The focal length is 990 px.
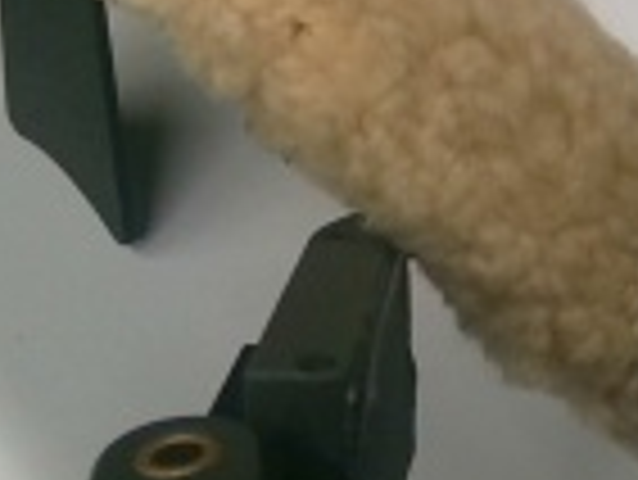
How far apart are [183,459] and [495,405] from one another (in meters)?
0.13

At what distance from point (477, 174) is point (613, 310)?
0.064ft

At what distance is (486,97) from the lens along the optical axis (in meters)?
0.10

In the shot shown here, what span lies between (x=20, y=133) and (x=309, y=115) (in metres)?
0.16

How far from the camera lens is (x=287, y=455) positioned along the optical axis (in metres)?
0.07

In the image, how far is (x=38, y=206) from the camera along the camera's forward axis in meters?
0.24

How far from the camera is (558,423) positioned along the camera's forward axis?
0.19 m

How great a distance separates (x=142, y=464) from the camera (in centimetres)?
6.8

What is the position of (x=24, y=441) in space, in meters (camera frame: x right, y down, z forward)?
(-0.058, 0.040, 0.213)

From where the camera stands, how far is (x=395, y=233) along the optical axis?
0.09 metres

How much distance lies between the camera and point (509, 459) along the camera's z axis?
18.7 centimetres

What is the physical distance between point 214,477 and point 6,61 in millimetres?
189

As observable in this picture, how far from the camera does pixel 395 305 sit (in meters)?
0.09

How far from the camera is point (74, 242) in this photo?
23.2 cm

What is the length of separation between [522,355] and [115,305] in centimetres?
14.1

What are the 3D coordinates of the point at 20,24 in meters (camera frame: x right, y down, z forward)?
(-0.061, -0.046, 0.221)

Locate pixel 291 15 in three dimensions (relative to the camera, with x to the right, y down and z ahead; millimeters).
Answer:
(-2, -23, 103)

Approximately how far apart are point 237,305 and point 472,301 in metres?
0.13
